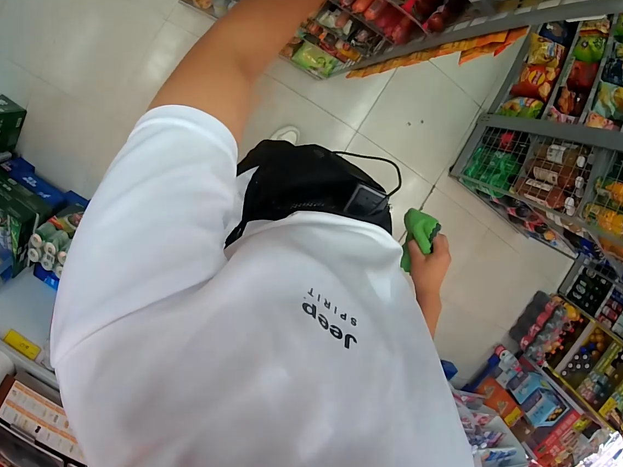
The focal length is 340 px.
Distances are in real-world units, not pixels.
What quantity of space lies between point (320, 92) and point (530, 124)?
95.0 cm

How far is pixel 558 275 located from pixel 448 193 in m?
1.308

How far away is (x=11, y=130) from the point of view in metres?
1.027

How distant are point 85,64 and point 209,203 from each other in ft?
5.193

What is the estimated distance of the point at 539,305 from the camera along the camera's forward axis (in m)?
1.968

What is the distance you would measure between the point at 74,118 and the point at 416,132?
5.443ft

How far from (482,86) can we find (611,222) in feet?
3.275

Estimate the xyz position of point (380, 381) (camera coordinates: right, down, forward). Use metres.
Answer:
(0.048, 0.105, 0.219)

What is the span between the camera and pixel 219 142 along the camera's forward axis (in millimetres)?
226

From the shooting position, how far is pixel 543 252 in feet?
6.056

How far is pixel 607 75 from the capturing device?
2.813 ft

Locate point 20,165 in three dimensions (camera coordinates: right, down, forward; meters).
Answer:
(-1.361, -0.281, 1.109)

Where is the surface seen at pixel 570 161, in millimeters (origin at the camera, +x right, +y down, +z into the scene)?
(931, -239, 924)

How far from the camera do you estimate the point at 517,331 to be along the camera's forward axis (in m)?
2.028

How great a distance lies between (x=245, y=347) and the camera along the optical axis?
0.166 meters

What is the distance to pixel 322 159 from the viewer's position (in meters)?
0.472

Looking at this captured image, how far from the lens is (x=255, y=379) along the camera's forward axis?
157 millimetres

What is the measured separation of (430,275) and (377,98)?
3.499 feet
